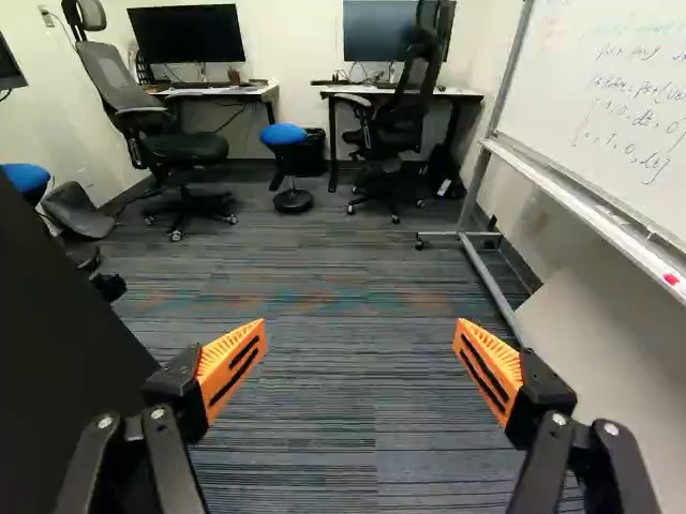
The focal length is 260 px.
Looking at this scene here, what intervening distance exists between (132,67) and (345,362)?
2.882 m

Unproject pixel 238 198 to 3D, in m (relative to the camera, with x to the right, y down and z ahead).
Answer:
(-0.984, -0.605, 2.198)

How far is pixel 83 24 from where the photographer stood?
1.189 meters

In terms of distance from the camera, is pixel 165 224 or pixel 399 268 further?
pixel 165 224

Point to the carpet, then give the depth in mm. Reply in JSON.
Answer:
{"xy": [344, 407], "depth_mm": 938}

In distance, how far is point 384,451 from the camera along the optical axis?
0.834m

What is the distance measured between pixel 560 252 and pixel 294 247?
1445 mm

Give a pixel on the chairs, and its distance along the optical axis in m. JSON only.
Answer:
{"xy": [176, 150], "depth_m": 1.474}

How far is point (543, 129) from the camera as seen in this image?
915 millimetres

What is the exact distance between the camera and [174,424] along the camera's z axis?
0.100m

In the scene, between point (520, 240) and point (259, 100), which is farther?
point (259, 100)

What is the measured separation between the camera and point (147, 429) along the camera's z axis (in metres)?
0.097

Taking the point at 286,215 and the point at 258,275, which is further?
the point at 286,215

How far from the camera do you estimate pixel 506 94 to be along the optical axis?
3.751 ft

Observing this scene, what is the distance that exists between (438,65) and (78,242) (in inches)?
99.57

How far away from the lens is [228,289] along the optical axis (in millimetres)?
1379

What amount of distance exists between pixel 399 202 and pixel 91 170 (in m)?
2.412

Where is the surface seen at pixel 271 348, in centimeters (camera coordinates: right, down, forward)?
(-35.7, 35.4, 112.6)

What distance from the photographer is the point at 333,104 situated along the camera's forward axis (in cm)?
217.7
